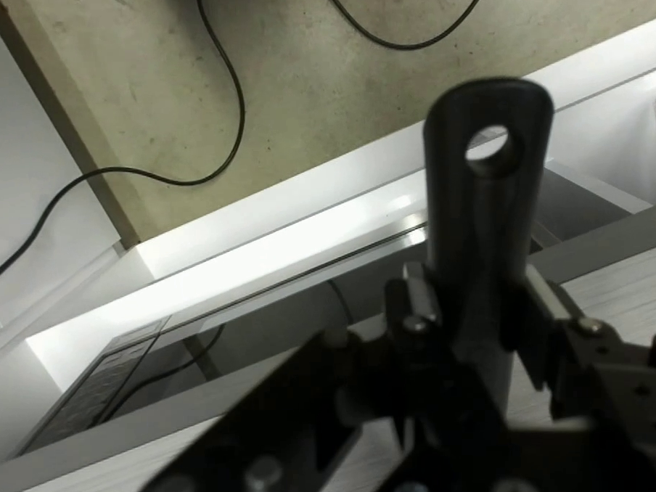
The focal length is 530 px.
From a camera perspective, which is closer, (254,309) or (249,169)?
(254,309)

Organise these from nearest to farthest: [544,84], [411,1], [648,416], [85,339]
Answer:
[648,416] → [85,339] → [544,84] → [411,1]

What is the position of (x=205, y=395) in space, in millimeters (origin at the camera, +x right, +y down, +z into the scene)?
(-63, 78, 283)

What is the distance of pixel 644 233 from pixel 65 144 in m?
1.146

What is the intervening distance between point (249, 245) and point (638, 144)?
1.623 ft

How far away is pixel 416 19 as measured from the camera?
1.069 metres

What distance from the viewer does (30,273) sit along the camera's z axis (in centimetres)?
87.7

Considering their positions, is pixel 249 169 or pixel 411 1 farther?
pixel 249 169

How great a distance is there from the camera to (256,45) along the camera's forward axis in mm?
1120

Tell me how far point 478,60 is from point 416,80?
0.436ft

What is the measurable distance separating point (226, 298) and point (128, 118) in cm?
69.1

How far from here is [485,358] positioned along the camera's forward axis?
6.08 inches

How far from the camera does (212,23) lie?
1114 millimetres

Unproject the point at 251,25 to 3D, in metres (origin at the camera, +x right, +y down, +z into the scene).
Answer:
(-0.156, -0.456, 1.108)

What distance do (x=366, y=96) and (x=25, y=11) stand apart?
717 millimetres

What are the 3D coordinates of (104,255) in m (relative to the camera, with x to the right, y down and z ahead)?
(-0.449, 0.018, 1.111)

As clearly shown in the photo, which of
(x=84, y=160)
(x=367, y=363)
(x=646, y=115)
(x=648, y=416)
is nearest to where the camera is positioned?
(x=648, y=416)

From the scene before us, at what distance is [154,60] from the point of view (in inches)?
45.24

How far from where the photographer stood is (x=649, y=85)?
588mm

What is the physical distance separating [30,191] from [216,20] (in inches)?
19.31

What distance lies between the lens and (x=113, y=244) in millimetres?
1165

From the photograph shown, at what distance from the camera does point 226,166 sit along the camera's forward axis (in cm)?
121.0

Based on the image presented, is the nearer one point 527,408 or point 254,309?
point 527,408
